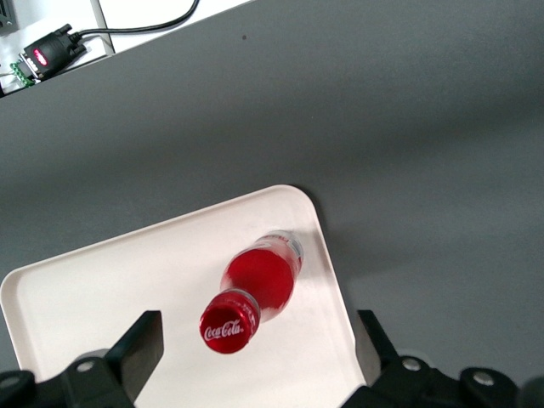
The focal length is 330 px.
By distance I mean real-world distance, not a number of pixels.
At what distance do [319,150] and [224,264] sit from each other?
0.154 meters

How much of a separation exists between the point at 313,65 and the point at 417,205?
0.175 metres

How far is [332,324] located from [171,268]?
18.0 cm

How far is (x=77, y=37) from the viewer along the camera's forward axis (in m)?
0.396

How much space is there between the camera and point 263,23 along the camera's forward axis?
336 millimetres

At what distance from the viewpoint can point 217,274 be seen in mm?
347

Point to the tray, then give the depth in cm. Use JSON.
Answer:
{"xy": [110, 289], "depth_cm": 36.3}

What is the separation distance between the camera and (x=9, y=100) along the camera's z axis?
374 mm

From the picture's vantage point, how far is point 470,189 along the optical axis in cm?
31.5

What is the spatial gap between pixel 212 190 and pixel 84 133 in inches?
6.34

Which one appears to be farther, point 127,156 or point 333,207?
point 127,156

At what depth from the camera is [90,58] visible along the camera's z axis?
40.2 centimetres

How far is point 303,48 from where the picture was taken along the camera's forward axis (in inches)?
13.06

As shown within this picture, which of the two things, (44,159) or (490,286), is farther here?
(44,159)

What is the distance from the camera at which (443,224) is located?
319mm

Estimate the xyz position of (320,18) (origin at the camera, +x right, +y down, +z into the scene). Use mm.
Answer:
(45, -189, 329)

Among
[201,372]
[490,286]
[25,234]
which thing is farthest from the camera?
[25,234]

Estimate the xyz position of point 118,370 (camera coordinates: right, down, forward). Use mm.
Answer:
(-51, 54, 105)
